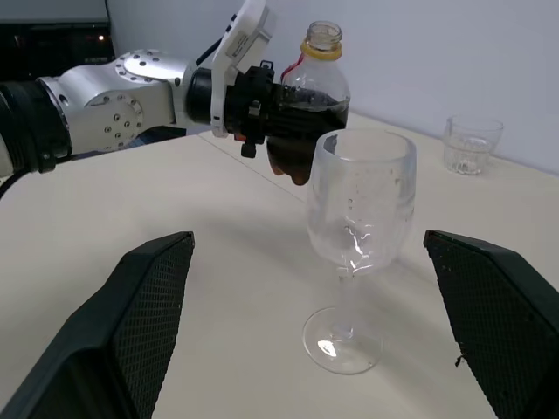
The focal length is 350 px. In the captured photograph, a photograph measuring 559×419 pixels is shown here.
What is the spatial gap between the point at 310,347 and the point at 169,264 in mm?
233

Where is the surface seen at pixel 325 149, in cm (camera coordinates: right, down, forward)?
(3.1, -3.7, 21.3)

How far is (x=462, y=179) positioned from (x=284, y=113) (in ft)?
1.313

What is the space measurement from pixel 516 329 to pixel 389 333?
0.829 feet

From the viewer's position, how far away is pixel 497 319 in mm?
71

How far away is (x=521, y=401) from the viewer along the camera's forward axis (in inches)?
2.56

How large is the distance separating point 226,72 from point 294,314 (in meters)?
0.212

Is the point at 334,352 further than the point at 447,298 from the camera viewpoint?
Yes

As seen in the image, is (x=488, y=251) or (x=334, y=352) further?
(x=334, y=352)

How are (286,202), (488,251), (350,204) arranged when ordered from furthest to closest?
1. (286,202)
2. (350,204)
3. (488,251)

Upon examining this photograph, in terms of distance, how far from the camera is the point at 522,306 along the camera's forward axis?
0.210 ft

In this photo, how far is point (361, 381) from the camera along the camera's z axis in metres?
0.261

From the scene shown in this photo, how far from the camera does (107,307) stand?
62 mm

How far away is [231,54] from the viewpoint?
0.249 metres

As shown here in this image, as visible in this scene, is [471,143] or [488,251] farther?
[471,143]

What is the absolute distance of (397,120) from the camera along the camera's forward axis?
0.779 metres

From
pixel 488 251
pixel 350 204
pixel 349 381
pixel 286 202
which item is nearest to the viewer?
pixel 488 251

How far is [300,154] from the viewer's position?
0.297 metres

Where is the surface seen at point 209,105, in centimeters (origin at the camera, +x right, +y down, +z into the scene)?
(-5.4, -8.5, 28.5)

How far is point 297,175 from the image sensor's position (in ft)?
1.031

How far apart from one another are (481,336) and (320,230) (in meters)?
0.139

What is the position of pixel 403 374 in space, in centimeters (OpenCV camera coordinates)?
(9.8, 12.6, 26.6)

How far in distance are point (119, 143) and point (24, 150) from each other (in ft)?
0.216
